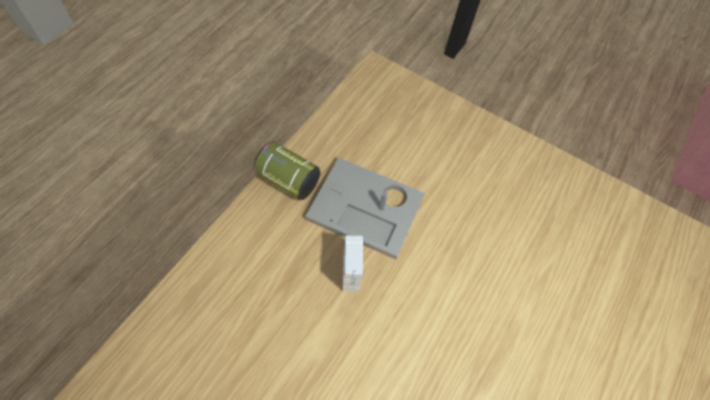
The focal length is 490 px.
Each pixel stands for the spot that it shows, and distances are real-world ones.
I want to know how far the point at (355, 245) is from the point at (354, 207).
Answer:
13.5 cm
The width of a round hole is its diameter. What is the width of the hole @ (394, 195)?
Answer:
4.8 cm
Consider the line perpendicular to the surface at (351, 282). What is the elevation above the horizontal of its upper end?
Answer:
0 deg
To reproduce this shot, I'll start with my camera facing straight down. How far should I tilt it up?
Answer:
29 deg
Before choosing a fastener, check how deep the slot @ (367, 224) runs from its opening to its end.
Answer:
1.0 cm
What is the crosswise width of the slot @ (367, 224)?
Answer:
5.0 cm
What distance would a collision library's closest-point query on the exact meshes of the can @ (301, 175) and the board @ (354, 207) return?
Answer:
1.2 cm
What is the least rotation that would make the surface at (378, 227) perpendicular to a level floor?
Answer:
89 deg
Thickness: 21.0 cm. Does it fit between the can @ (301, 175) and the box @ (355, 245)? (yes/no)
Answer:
no
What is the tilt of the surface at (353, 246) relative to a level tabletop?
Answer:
0 deg
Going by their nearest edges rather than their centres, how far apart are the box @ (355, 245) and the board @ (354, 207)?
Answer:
2.3 cm
